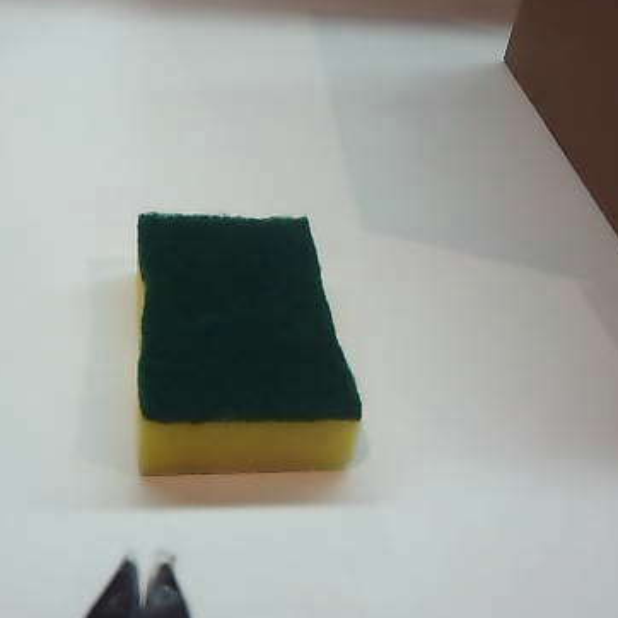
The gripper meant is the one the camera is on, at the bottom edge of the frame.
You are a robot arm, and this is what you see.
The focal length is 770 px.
For the fingers to line up with the sponge located at column 244, row 379, the hand should shift 1.6 cm to the right.
In the gripper's forward direction, the gap from the tips to the sponge located at column 244, row 379 measures 13.5 cm.
